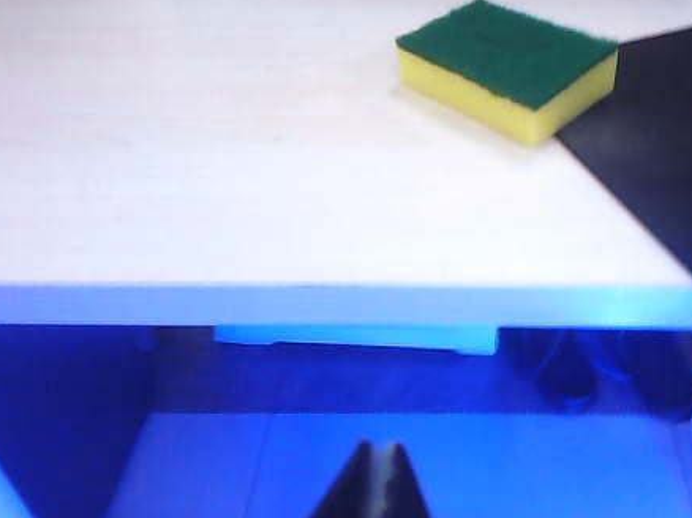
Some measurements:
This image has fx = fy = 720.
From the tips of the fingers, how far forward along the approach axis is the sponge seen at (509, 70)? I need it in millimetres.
282 mm.

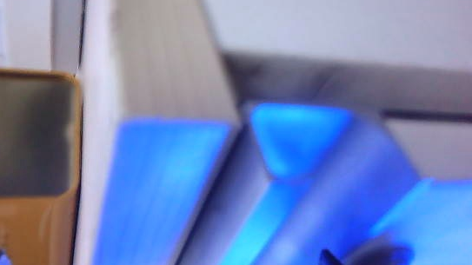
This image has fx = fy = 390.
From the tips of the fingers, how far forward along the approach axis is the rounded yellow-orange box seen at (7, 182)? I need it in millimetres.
64 mm.

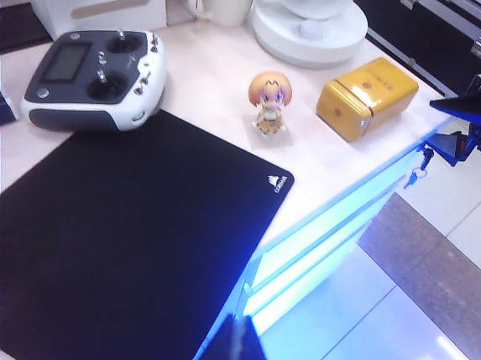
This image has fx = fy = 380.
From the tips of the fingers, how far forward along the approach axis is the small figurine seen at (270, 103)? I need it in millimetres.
398 mm.

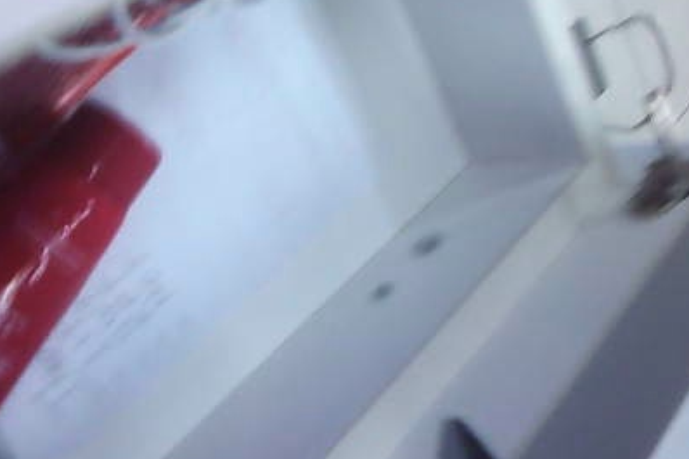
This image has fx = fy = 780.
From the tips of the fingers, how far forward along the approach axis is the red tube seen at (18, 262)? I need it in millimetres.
111 mm.

